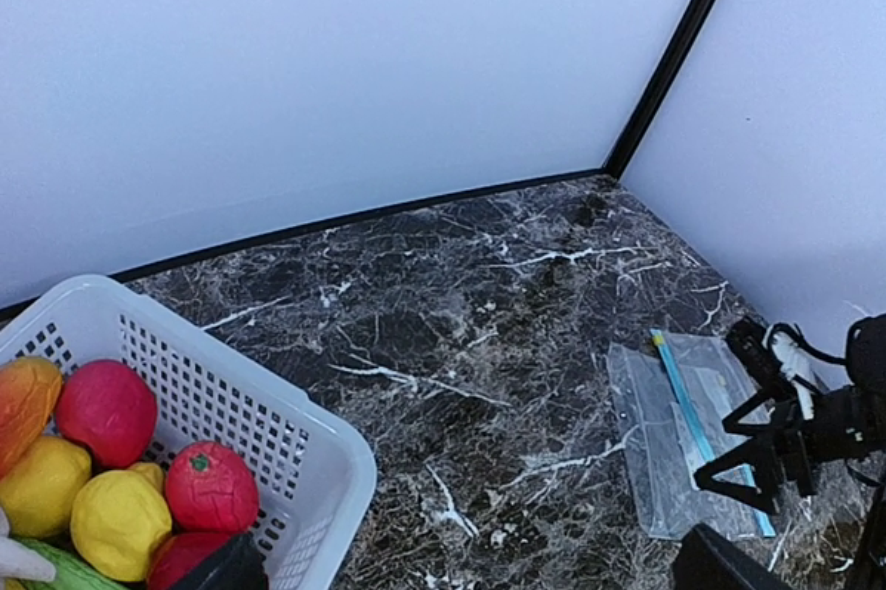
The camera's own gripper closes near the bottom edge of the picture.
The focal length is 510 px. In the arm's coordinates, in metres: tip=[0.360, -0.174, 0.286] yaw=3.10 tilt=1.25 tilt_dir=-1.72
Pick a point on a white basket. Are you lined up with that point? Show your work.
White basket: pixel (311, 463)
Going straight down, the gripper lands: below the picture
Gap right in the picture ≈ -0.041 m
Gap up in the picture ≈ 0.114 m
Picture right, in the arm's axes = (cos(yaw), sin(yaw)) = (cos(3.10), sin(3.10)) = (-0.999, 0.042)
Picture up, in the arm's axes = (-sin(yaw), cos(yaw)) = (-0.042, -0.999)
Move = gap right × picture right + gap up × picture up = -0.041 × (-0.999, 0.042) + 0.114 × (-0.042, -0.999) = (0.036, -0.116) m
New position = tip + move = (0.360, -0.174) + (0.036, -0.116) = (0.396, -0.290) m
Distance to move = √(0.036² + (-0.116)²) = 0.121 m
Lined up (within 0.02 m)? 0.121 ≥ 0.02, so no
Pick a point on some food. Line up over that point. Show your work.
Food: pixel (107, 408)
Going straight down, the gripper lands: below the picture
Gap right in the picture ≈ -0.182 m
Gap up in the picture ≈ 0.115 m
Picture right, in the arm's axes = (cos(yaw), sin(yaw)) = (cos(3.10), sin(3.10)) = (-0.999, 0.042)
Picture up, in the arm's axes = (-sin(yaw), cos(yaw)) = (-0.042, -0.999)
Move = gap right × picture right + gap up × picture up = -0.182 × (-0.999, 0.042) + 0.115 × (-0.042, -0.999) = (0.177, -0.123) m
New position = tip + move = (0.360, -0.174) + (0.177, -0.123) = (0.537, -0.297) m
Distance to move = √(0.177² + (-0.123)²) = 0.216 m
Already lined up (within 0.02 m)? 0.216 ≥ 0.02, so no
